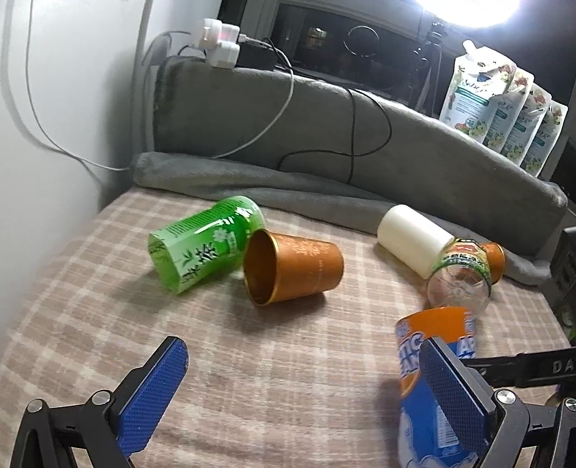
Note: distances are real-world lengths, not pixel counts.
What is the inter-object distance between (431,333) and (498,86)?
52.6 cm

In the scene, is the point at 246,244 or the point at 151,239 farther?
the point at 246,244

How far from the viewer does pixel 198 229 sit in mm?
241

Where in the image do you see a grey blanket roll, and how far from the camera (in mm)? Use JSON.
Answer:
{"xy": [309, 193], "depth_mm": 403}

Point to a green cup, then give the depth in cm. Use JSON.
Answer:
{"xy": [202, 243], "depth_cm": 23.7}

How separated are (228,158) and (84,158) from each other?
22.9 centimetres

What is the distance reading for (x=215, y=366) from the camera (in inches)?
7.62

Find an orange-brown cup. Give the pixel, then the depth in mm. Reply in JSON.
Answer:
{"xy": [292, 268], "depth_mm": 229}

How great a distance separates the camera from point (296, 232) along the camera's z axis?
375 millimetres

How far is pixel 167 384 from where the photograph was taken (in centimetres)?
8.4

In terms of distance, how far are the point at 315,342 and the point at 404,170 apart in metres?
0.30

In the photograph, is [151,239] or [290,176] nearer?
[151,239]

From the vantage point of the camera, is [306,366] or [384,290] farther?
[384,290]

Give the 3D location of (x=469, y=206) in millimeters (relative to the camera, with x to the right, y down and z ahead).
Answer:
(314, -56, 408)

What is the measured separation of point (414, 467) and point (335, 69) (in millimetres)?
1217

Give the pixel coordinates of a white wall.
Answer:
(17, 140)

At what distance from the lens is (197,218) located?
256 millimetres

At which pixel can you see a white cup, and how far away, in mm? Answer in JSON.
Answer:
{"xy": [413, 237], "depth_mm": 335}

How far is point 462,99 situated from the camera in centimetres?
42.5

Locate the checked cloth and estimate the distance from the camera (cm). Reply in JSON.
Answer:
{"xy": [265, 364], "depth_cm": 20.7}

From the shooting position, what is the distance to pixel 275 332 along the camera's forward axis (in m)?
0.24

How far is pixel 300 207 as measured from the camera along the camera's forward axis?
403 millimetres

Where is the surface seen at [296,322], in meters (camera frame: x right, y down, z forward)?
(0.007, 0.083, 0.252)
